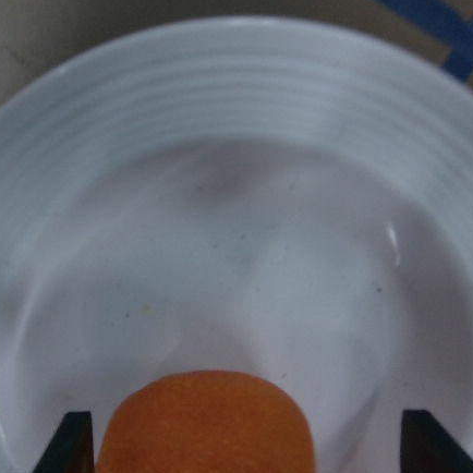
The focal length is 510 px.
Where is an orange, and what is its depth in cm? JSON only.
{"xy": [201, 436], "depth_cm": 15.0}
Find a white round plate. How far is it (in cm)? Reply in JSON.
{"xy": [270, 197], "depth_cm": 16.5}
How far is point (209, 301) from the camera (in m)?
0.173
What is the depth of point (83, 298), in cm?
17.5
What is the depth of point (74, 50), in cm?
15.7
